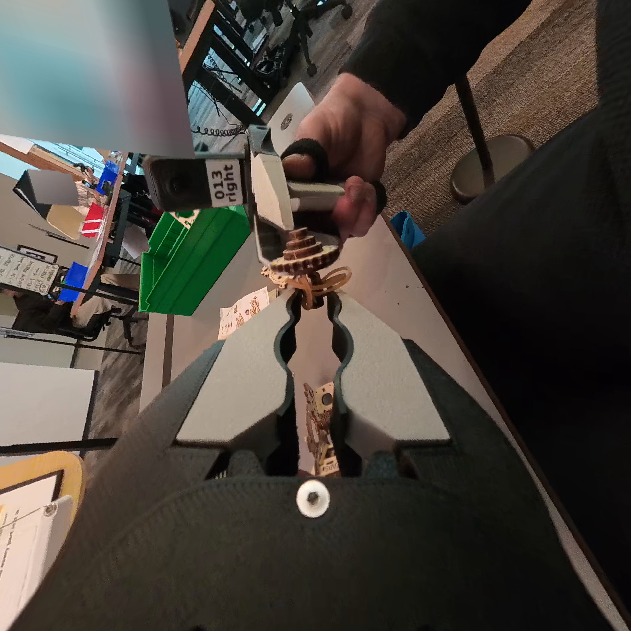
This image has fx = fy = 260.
the grey table near (382,283) / the green bin near (191,263) distance: 38.8 centimeters
the dark axle near (312,297) / point (326,372) distance: 19.6 centimeters
point (395,454) / point (127,389) distance: 378.7 centimeters
point (290,163) / point (195,181) distance: 10.3 centimeters
point (301,72) / point (76,394) distance: 488.5 centimeters
depth at the dark axle near (312,297): 12.9 centimeters
